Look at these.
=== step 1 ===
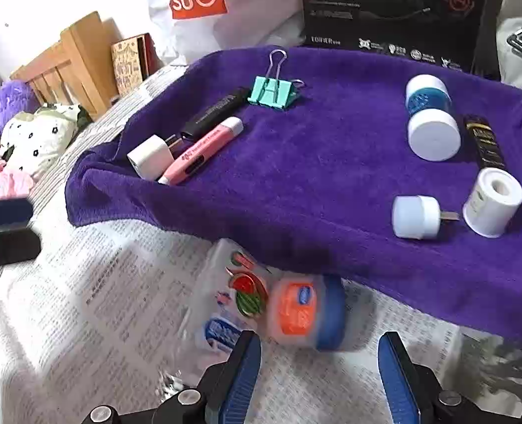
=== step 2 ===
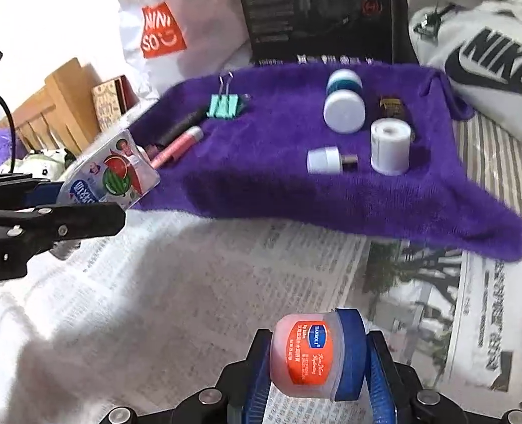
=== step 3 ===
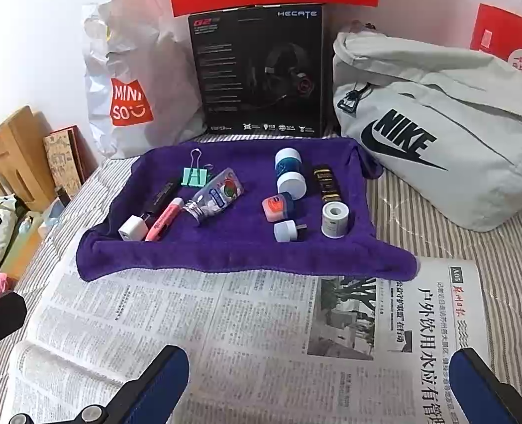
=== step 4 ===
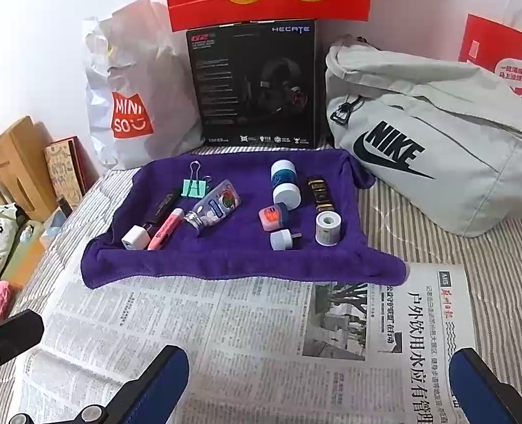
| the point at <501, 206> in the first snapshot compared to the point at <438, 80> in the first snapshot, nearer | The point at <501, 206> in the first snapshot. |
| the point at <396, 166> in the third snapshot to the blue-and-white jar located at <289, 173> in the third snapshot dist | 14.6 cm. |
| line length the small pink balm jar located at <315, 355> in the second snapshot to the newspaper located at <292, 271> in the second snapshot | 8.2 cm. |
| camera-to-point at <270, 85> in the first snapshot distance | 26.4 cm. |
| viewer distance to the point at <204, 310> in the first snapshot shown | 12.3 cm. |
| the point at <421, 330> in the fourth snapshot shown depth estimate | 25.4 cm. |
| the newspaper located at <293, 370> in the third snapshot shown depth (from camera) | 23.7 cm. |
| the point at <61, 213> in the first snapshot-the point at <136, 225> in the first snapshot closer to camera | The point at <136, 225> in the first snapshot. |
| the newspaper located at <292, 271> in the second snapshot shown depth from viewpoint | 17.7 cm. |
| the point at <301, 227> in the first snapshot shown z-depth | 13.5 cm. |
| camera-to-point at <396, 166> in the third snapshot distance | 38.4 cm. |
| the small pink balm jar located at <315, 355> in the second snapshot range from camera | 9.6 cm. |
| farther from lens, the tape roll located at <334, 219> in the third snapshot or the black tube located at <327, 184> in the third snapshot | The black tube. |
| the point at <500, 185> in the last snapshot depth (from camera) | 26.0 cm. |
